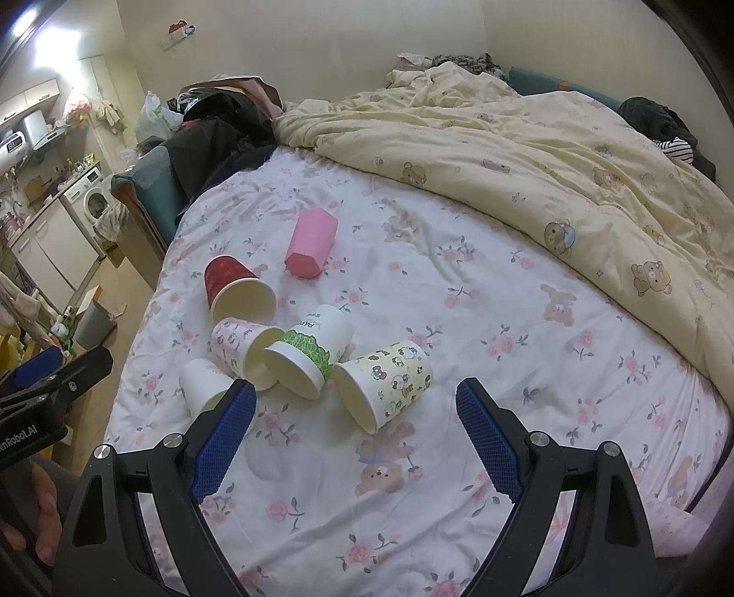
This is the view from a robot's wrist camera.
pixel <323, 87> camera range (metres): 1.18
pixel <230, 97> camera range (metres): 0.83
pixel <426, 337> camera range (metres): 0.31
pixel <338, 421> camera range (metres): 0.26
